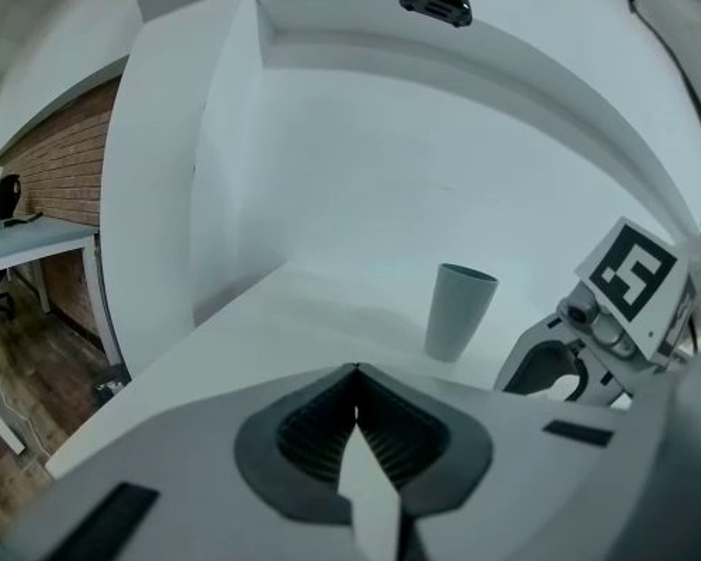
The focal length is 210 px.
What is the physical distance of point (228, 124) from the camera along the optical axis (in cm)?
37.3

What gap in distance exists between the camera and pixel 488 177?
0.489 metres

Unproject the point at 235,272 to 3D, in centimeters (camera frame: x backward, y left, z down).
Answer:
(-58.7, 34.3, -2.1)

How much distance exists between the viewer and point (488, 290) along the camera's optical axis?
8.62 inches

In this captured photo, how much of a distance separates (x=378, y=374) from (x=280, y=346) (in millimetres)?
179

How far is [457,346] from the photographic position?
252mm

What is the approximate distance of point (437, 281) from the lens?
0.256 meters

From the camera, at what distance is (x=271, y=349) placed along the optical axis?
0.783 ft

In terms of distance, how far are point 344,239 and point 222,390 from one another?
17.80 inches

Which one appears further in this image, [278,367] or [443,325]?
[443,325]

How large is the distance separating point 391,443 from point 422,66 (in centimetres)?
73.2

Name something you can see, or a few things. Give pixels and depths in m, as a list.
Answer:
- cup (461, 311): 0.233 m

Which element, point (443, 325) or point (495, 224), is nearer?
point (443, 325)

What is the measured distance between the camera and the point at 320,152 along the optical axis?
0.480 metres

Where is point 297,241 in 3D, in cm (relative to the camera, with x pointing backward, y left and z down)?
(-55.8, 14.5, -10.6)

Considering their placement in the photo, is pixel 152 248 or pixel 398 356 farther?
pixel 152 248

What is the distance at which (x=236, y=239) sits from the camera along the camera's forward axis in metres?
0.556

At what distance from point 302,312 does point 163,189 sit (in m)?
0.404
